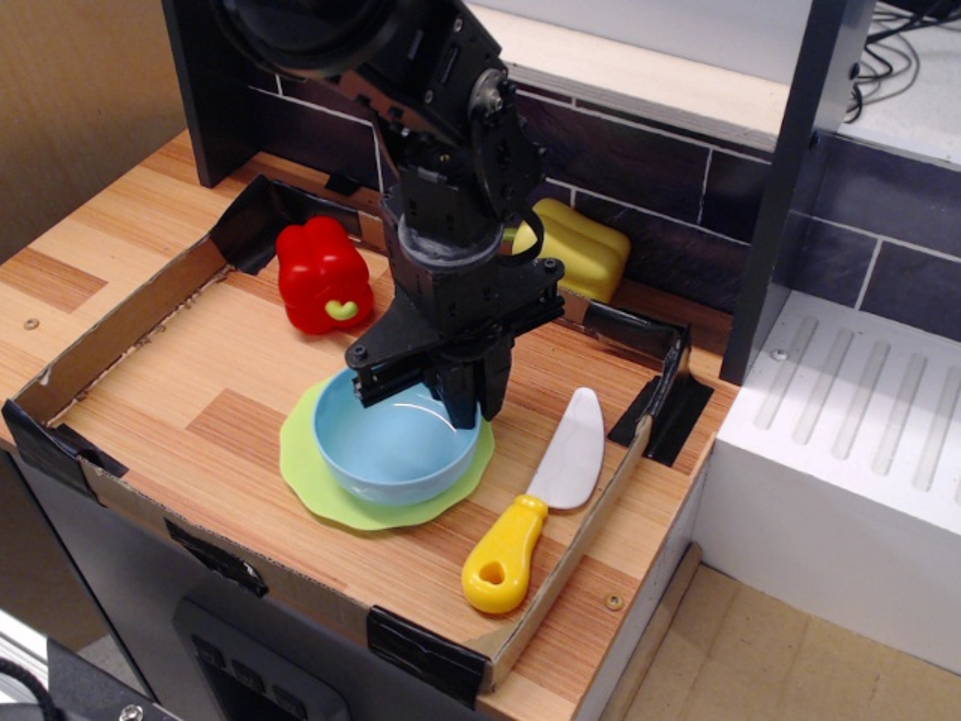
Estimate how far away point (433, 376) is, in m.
0.385
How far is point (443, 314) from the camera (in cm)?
36.0
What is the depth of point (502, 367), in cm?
40.0
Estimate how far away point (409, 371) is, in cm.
38.3
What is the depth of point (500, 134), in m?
0.302
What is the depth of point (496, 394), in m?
0.414
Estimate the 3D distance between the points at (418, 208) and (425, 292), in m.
0.042
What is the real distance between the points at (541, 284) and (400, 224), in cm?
7.2
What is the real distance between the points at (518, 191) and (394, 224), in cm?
5.5
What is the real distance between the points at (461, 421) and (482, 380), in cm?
2.1
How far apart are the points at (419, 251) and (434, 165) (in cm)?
3.5
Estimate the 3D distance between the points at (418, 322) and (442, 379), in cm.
2.6
